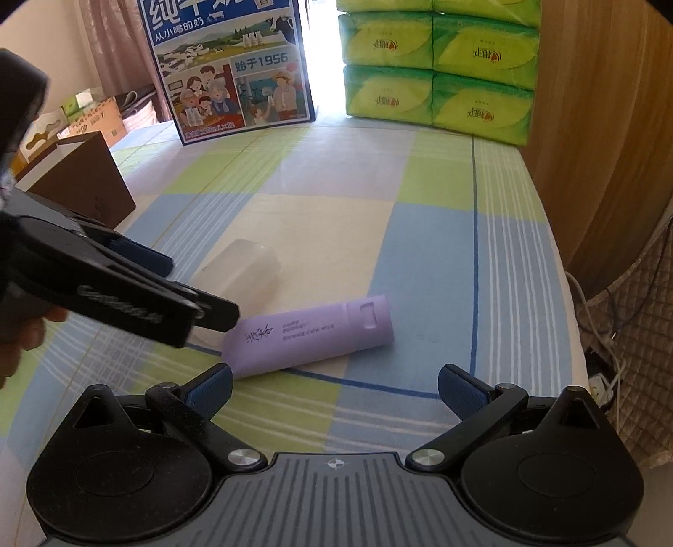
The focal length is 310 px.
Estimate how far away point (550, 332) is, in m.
0.188
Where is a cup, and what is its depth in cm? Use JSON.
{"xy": [239, 274], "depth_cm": 21.1}
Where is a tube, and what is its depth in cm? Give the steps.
Pixel: (311, 334)
Opposite edges: (300, 310), (311, 362)
Size in the image = √((311 - 300)² + (362 - 310)²) = 53 px
Actual size ≈ 3.3 cm
Distance from the camera = focal length · actual size / size in the image = 310 · 3.3 / 53 = 19.3 cm
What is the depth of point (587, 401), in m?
0.066
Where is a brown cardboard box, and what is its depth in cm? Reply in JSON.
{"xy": [80, 180], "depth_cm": 25.3}
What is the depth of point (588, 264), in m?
0.586
